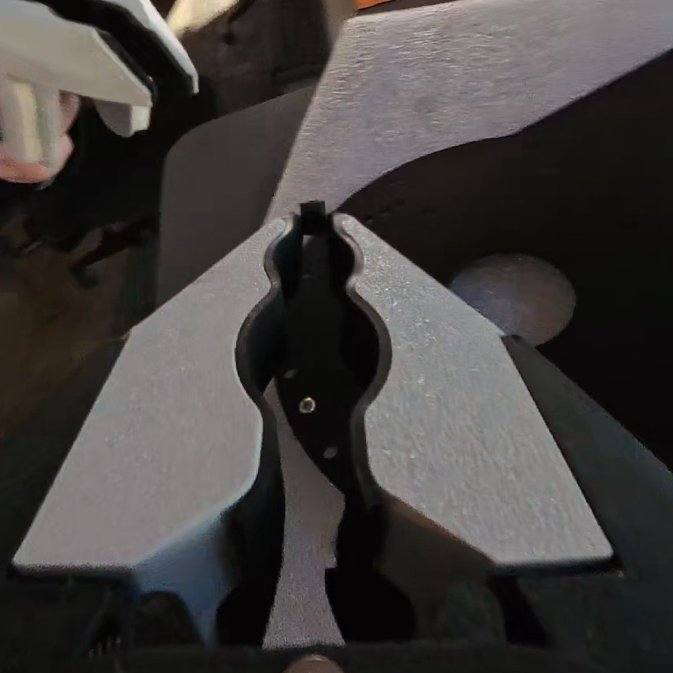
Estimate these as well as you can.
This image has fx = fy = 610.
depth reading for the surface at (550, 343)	7.3 in.
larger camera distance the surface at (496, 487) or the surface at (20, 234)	The surface at (20, 234).
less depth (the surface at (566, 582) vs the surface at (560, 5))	The surface at (566, 582).
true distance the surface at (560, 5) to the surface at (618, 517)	11.4 in.
